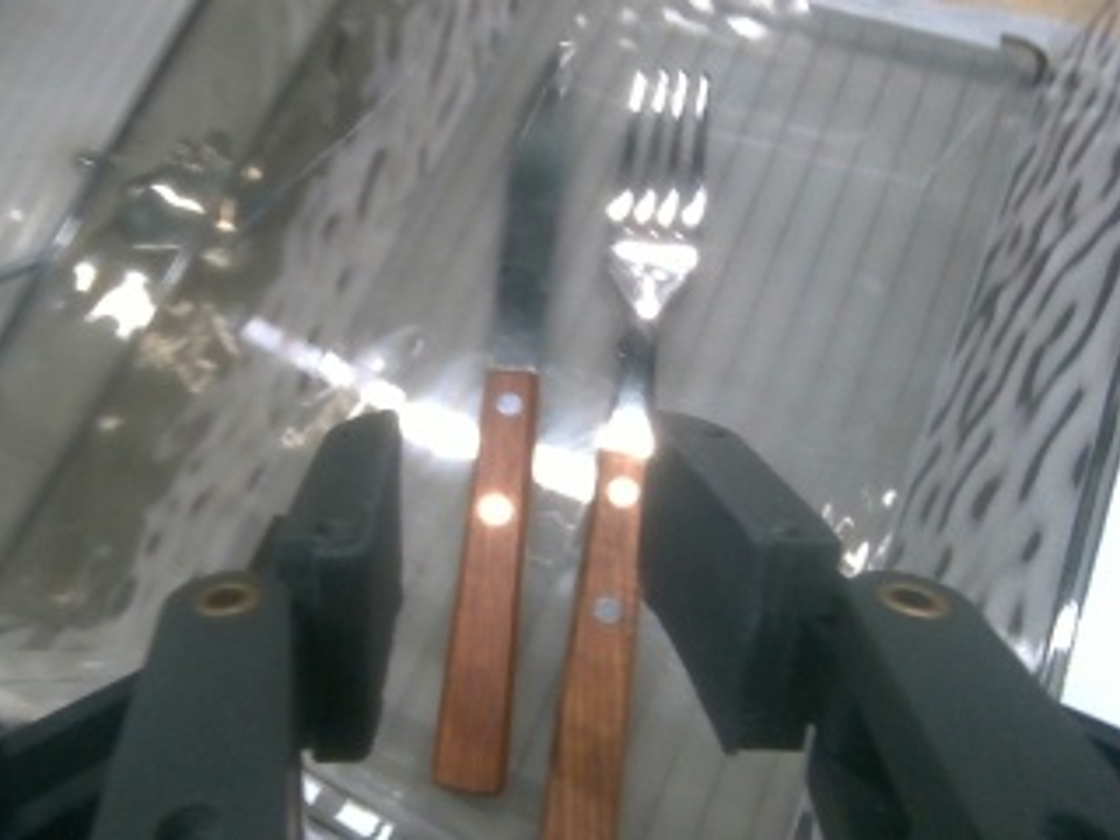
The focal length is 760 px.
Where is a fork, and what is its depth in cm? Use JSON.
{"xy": [659, 204], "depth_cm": 21.4}
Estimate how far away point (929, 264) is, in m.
0.200
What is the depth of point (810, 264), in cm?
20.4
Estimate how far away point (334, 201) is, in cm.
18.5
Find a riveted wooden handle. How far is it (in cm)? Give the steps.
Position in the image: (474, 736)
Edge pixels: (467, 792), (506, 371)
Apparent size = √((506 − 467)² + (792 − 371)²) = 423 px
True size ≈ 9.9 cm
Distance = focal length × true size / apparent size = 760 × 9.9 / 423 = 17.8 cm
